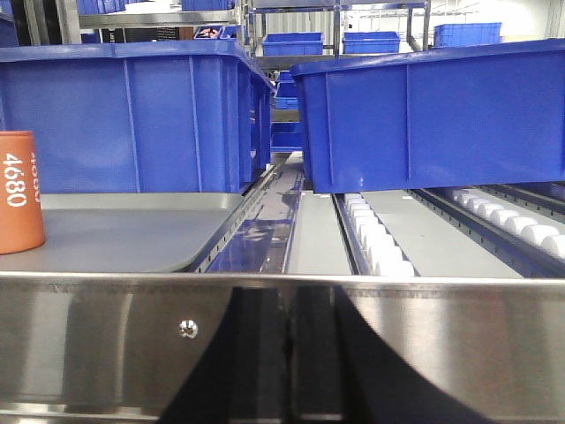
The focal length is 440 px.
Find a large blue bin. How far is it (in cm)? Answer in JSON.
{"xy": [168, 115], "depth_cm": 45.0}
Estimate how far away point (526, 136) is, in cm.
54.7
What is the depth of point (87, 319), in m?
0.213
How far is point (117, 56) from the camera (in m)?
0.425
